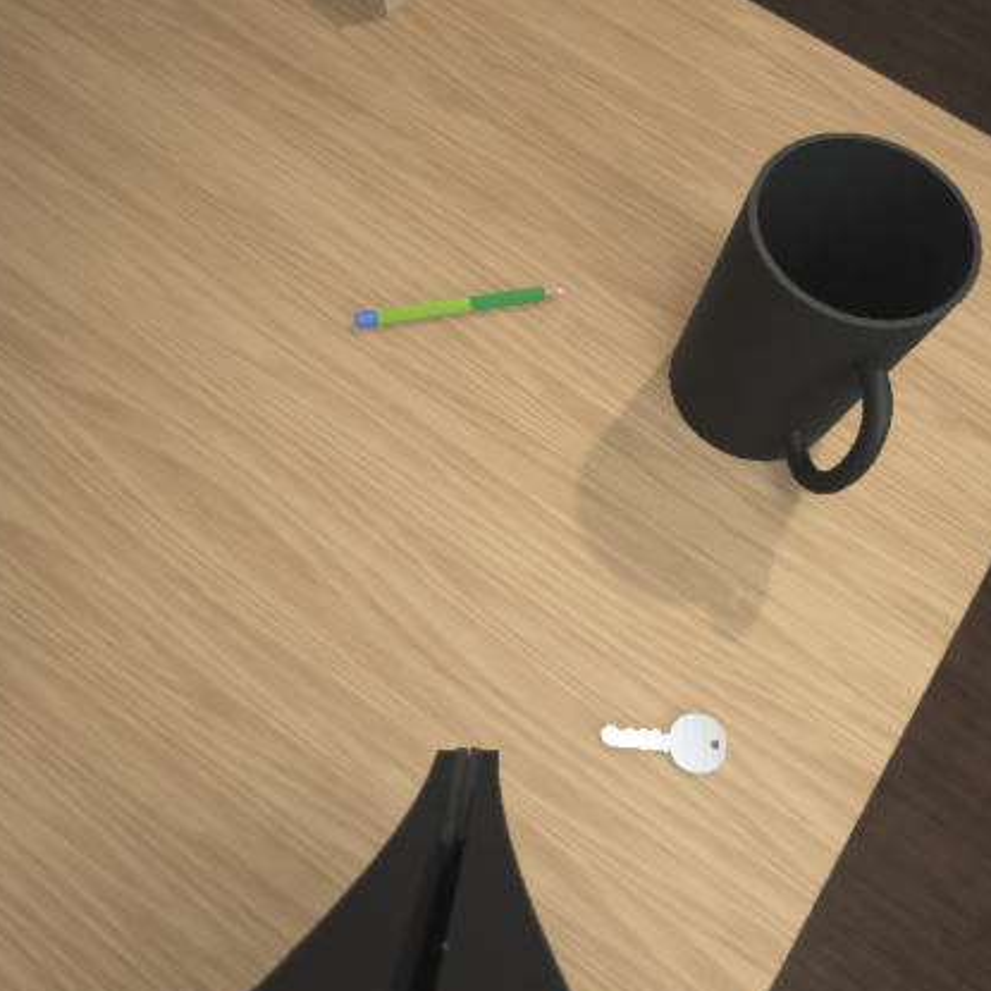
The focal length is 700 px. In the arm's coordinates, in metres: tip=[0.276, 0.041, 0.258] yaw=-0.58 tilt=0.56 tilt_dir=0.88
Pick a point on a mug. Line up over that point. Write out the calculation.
Mug: at (851, 259)
Spot straight below the gripper: (471, 784)
Gap right in the image ~ 0.160 m
Gap up in the image ~ 0.222 m
Image right, in the arm's axes = (cos(yaw), sin(yaw)) = (cos(-0.58), sin(-0.58)) = (0.836, -0.548)
Image up, in the arm's axes = (-sin(yaw), cos(yaw)) = (0.548, 0.836)
Move = gap right * image right + gap up * image up = 0.160 * (0.836, -0.548) + 0.222 * (0.548, 0.836) = (0.255, 0.098) m
New position = tip + move = (0.276, 0.041) + (0.255, 0.098) = (0.531, 0.139) m
Distance to move = sqrt(0.255**2 + 0.098**2) = 0.273 m
Lined up before the move (within 0.02 m)? 0.273 >= 0.02, so no
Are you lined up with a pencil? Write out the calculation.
Pencil: at (454, 306)
Spot straight below the gripper: (471, 784)
Gap right in the image ~ -0.014 m
Gap up in the image ~ 0.223 m
Image right, in the arm's axes = (cos(yaw), sin(yaw)) = (cos(-0.58), sin(-0.58)) = (0.836, -0.548)
Image up, in the arm's axes = (-sin(yaw), cos(yaw)) = (0.548, 0.836)
Move = gap right * image right + gap up * image up = -0.014 * (0.836, -0.548) + 0.223 * (0.548, 0.836) = (0.111, 0.194) m
New position = tip + move = (0.276, 0.041) + (0.111, 0.194) = (0.387, 0.235) m
Distance to move = sqrt(0.111**2 + 0.194**2) = 0.224 m
Lined up (within 0.02 m)? 0.224 >= 0.02, so no
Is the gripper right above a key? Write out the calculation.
Key: at (679, 741)
Spot straight below the gripper: (471, 784)
Gap right in the image ~ 0.087 m
Gap up in the image ~ 0.017 m
Image right, in the arm's axes = (cos(yaw), sin(yaw)) = (cos(-0.58), sin(-0.58)) = (0.836, -0.548)
Image up, in the arm's axes = (-sin(yaw), cos(yaw)) = (0.548, 0.836)
Move = gap right * image right + gap up * image up = 0.087 * (0.836, -0.548) + 0.017 * (0.548, 0.836) = (0.082, -0.033) m
New position = tip + move = (0.276, 0.041) + (0.082, -0.033) = (0.358, 0.008) m
Distance to move = sqrt(0.082**2 + (-0.033)**2) = 0.088 m
Lined up (within 0.02 m)? 0.088 >= 0.02, so no
